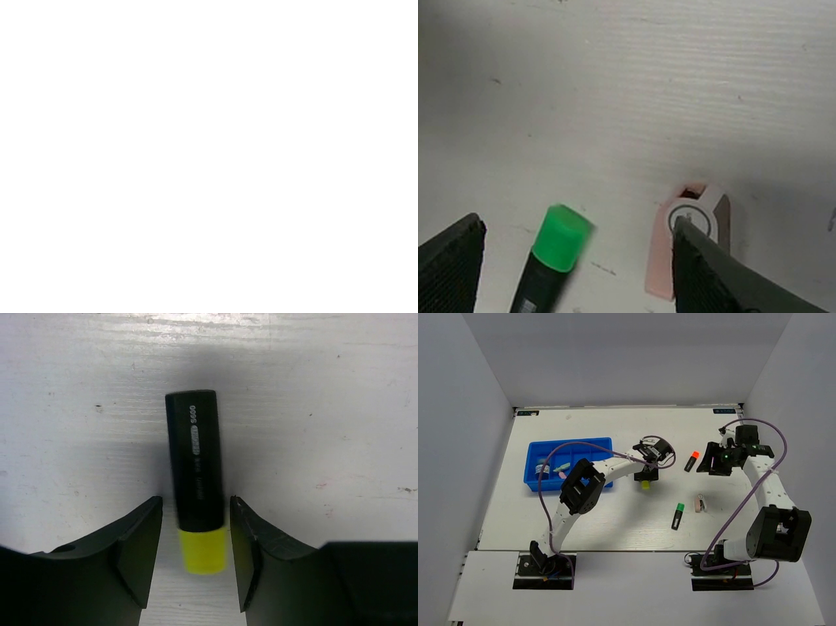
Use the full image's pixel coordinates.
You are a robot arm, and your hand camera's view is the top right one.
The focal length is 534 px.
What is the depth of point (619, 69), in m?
0.269
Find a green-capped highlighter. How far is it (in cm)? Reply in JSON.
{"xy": [546, 272], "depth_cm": 31.6}
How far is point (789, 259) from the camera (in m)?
0.266
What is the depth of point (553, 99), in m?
0.291
